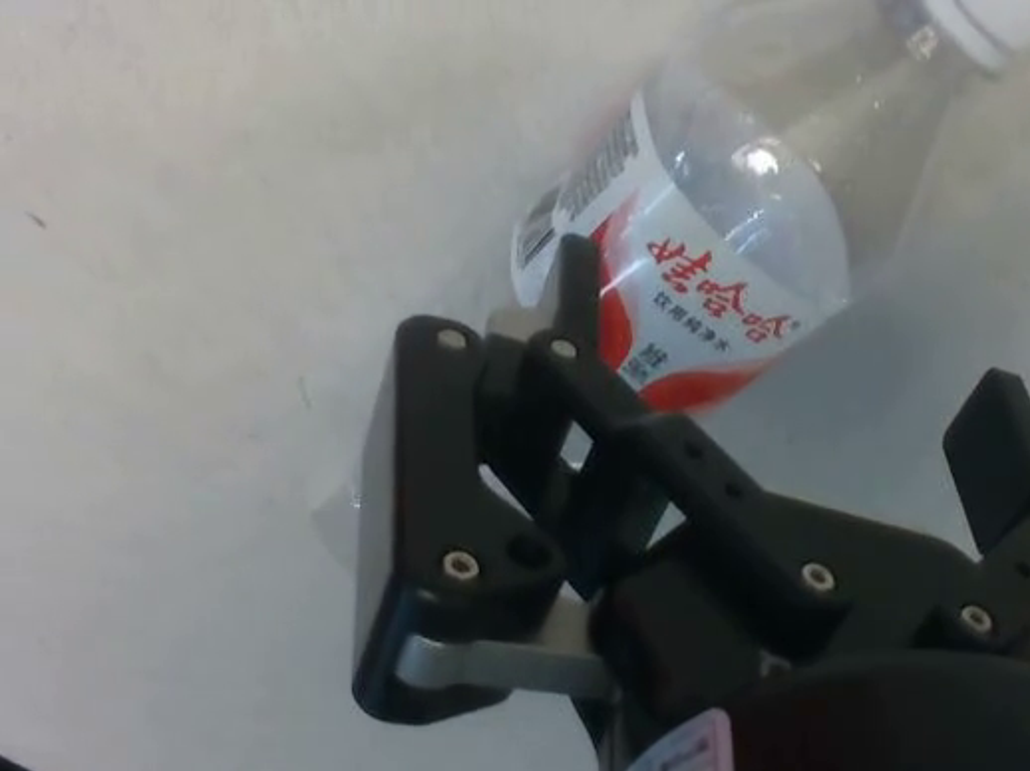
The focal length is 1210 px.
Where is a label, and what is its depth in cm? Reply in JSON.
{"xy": [696, 318], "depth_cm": 26.0}
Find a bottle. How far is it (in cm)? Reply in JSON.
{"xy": [744, 199], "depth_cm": 24.5}
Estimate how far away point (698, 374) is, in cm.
27.1
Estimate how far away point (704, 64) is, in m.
0.263
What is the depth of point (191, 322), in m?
0.353
